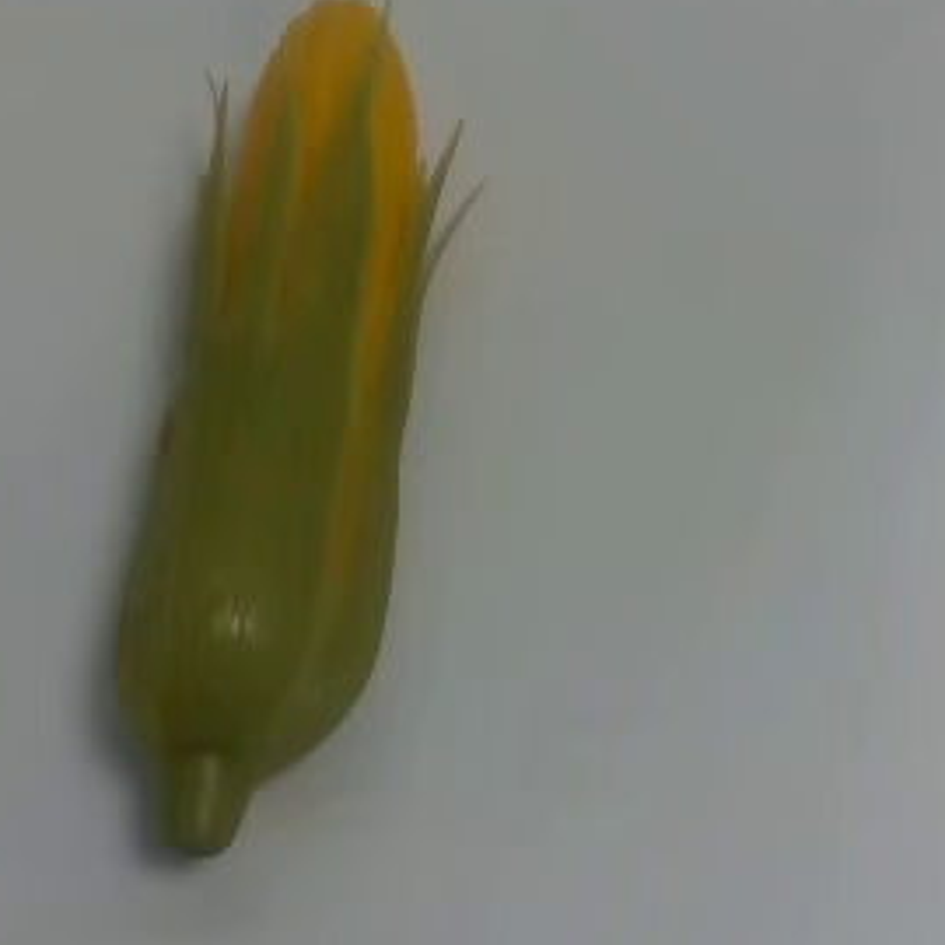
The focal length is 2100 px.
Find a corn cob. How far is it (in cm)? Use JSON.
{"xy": [281, 463], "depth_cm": 38.0}
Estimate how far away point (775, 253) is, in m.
0.47
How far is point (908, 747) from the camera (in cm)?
39.6
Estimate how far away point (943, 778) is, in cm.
39.2
